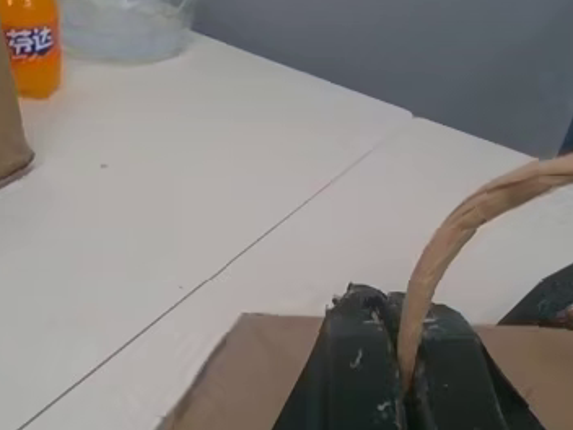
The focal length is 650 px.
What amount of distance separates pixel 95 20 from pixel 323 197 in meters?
0.30

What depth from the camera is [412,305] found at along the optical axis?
77 mm

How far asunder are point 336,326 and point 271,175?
1.376 ft

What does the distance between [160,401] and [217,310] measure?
0.07m

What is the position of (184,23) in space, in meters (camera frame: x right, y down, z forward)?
(-0.103, -0.195, 0.675)

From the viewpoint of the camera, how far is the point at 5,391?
0.30 meters

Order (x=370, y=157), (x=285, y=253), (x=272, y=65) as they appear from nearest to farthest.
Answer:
(x=285, y=253), (x=370, y=157), (x=272, y=65)

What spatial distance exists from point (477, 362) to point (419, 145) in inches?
20.67

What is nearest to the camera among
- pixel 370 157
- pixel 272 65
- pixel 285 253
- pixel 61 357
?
pixel 61 357

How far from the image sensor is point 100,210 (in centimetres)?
42.5

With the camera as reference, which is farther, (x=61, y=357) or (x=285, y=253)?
(x=285, y=253)

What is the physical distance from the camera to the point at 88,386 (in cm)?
30.3

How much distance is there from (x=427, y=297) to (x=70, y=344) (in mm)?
282

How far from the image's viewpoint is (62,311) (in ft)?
1.13

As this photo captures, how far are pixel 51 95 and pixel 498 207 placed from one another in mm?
531

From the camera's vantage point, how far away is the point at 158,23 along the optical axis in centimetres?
64.4

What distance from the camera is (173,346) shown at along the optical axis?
33.1cm

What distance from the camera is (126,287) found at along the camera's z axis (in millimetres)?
365

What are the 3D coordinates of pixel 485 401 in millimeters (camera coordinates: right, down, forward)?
(21, 20, 65)

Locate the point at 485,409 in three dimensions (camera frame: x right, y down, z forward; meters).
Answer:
(0.021, 0.020, 0.064)

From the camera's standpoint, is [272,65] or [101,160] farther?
[272,65]

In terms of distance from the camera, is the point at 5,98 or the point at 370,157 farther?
the point at 370,157

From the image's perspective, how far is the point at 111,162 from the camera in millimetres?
477
